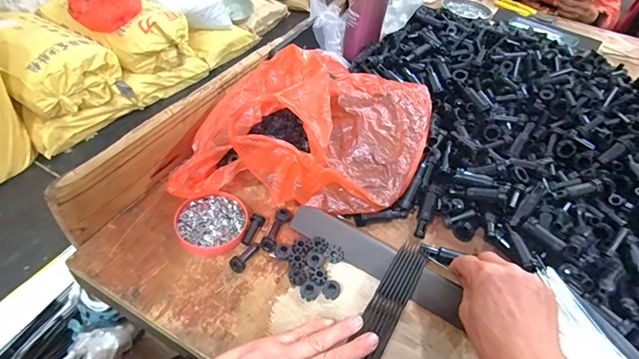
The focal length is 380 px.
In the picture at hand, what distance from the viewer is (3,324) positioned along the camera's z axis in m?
1.15

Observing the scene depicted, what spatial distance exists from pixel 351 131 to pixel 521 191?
22.3 cm

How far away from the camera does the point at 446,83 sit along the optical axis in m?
0.62

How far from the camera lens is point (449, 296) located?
40.9 centimetres

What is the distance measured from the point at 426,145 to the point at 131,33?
167.9 cm

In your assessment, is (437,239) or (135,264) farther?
(437,239)

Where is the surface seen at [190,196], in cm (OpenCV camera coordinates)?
(-15.3, 2.0, 43.9)

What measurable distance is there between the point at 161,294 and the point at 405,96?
1.260 ft

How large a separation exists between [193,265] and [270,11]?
2337 mm

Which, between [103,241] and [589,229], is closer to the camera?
[103,241]

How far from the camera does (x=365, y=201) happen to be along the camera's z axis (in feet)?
1.48

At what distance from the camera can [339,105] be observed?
0.49m

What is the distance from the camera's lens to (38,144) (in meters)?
1.51

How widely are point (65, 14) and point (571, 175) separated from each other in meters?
2.21

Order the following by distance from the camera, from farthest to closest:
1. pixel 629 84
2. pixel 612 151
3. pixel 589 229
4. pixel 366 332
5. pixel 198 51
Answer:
pixel 198 51, pixel 629 84, pixel 612 151, pixel 589 229, pixel 366 332

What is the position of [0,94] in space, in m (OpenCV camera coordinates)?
(-1.094, -0.293, 1.244)

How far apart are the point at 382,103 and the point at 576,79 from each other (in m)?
0.32

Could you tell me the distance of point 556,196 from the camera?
1.579 ft

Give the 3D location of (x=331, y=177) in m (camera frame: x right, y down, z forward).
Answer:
(0.013, -0.003, 0.429)

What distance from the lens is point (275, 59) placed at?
0.51 m

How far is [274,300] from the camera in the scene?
1.293 ft

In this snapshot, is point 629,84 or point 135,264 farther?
point 629,84

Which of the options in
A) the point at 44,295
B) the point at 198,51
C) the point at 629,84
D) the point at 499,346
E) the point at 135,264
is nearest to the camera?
the point at 499,346
